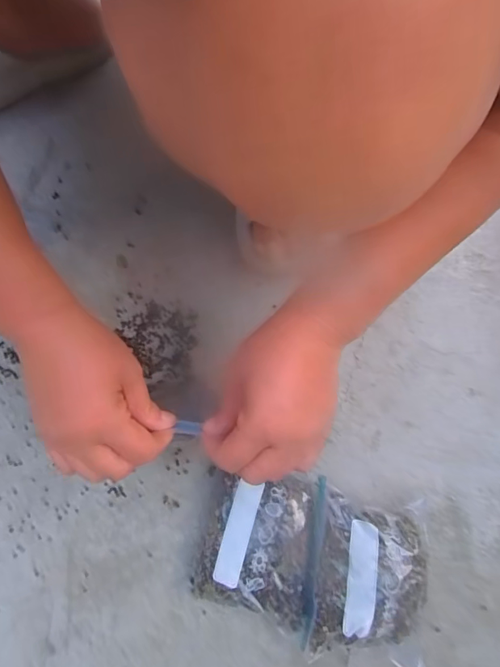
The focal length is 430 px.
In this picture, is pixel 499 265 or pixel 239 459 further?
pixel 499 265

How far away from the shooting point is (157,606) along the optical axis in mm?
430

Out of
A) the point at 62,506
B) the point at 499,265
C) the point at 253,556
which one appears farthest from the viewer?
the point at 499,265

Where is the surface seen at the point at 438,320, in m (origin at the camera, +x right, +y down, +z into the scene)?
(0.220, -0.015, 0.500)

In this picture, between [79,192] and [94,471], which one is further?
[79,192]

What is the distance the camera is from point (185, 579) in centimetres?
43.6

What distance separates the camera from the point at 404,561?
378 millimetres

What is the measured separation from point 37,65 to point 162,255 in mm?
306

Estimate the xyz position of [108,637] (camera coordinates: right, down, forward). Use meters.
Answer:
(-0.138, 0.296, 0.422)

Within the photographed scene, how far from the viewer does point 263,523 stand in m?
0.406

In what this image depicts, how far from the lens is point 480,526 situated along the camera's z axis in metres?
0.451

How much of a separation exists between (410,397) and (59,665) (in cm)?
44.1

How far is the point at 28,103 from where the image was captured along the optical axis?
56.2cm

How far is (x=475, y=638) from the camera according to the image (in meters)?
0.428

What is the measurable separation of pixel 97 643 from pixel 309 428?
325 mm

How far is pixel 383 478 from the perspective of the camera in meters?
0.455

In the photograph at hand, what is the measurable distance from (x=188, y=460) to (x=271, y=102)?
40.0cm

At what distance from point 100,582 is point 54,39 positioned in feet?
2.107

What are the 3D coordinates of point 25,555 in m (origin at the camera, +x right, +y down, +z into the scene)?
(-0.229, 0.227, 0.443)

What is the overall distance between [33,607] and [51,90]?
61.2 cm

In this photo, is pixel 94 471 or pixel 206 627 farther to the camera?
pixel 206 627

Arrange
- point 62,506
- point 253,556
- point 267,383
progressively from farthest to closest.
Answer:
1. point 62,506
2. point 253,556
3. point 267,383

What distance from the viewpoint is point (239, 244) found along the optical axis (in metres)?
0.502
